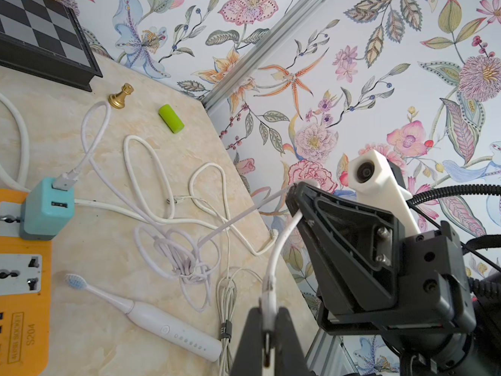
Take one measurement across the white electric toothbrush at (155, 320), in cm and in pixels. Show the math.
Real size ~ 20.7 cm
Edge pixels: (65, 275), (220, 353)
Size in the image = sqrt((220 - 65)**2 + (353 - 275)**2) = 174 px
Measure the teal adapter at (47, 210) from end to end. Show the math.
Real size ~ 5.6 cm
Edge pixels: (45, 239), (50, 177)
Size in the image = sqrt((50 - 45)**2 + (239 - 177)**2) = 62 px
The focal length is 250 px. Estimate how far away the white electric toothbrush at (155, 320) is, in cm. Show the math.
Depth = focal length * real size / size in the image = 250 * 20.7 / 174 = 29.7 cm
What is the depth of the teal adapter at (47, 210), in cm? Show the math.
Depth = focal length * real size / size in the image = 250 * 5.6 / 62 = 22.6 cm
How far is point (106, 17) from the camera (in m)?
0.514
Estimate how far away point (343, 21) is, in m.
0.727
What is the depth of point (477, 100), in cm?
59.2
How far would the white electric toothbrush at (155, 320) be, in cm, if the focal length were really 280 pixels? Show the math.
Depth = focal length * real size / size in the image = 280 * 20.7 / 174 = 33.3 cm
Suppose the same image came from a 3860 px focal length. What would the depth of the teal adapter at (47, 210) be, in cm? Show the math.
Depth = focal length * real size / size in the image = 3860 * 5.6 / 62 = 348.6 cm
